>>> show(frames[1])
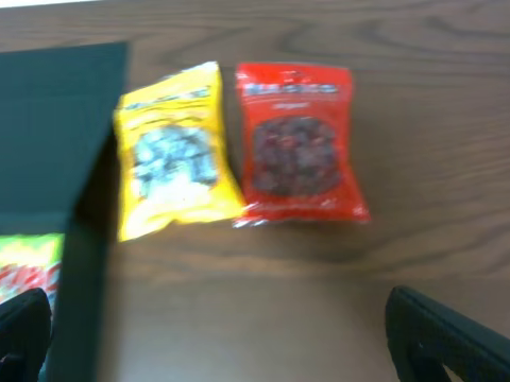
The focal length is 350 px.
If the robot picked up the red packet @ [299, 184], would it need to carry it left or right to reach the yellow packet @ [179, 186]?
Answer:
left
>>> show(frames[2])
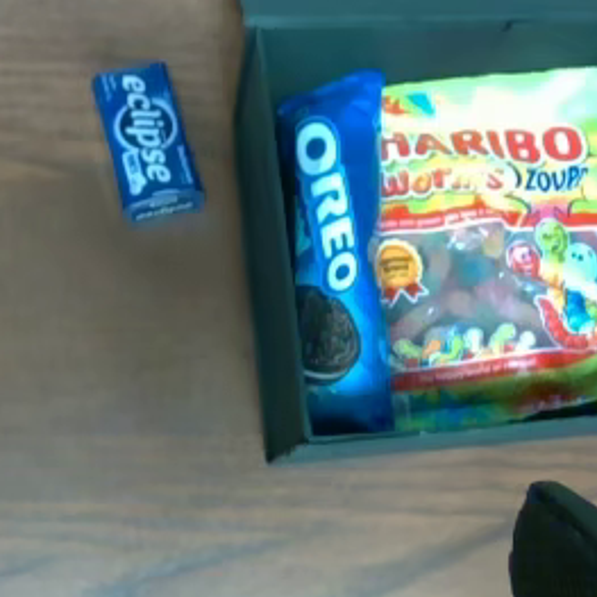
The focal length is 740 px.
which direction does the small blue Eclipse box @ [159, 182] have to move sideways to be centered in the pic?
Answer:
right
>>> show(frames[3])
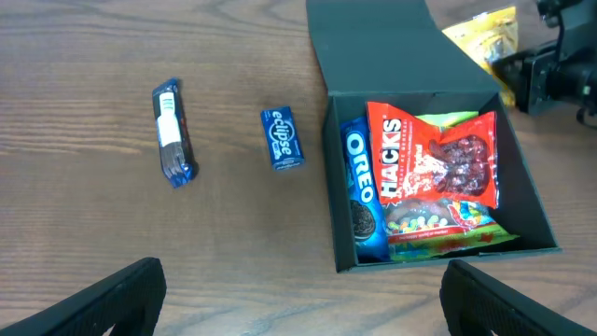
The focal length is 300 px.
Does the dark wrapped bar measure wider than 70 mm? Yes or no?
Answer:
No
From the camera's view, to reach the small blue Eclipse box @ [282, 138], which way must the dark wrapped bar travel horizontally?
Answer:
right
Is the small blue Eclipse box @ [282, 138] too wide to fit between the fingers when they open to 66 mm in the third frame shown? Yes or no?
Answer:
No
